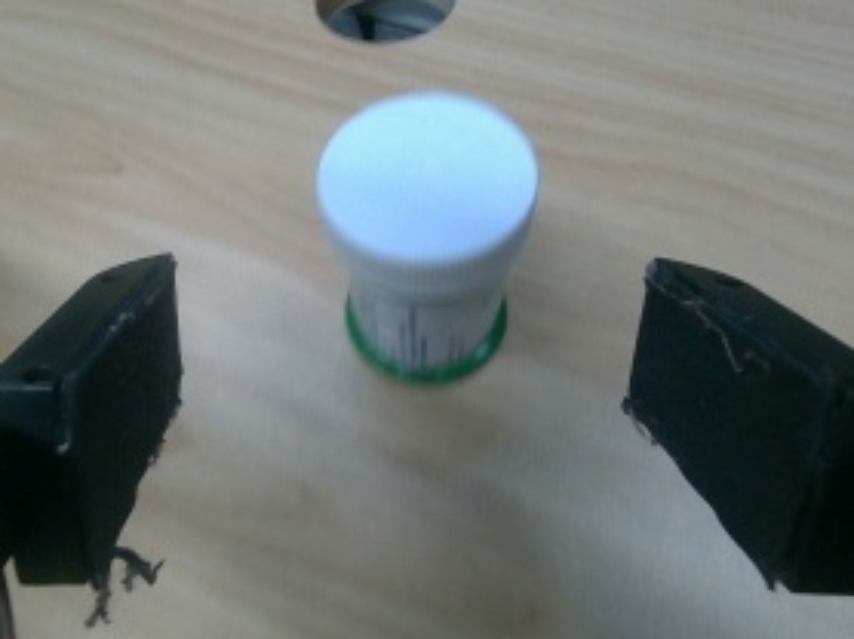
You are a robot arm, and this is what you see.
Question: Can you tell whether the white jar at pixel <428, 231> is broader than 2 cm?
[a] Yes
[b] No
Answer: a

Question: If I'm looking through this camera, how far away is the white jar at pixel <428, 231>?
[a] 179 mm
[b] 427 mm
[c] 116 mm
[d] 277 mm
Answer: c

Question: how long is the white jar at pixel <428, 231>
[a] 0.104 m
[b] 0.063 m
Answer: b

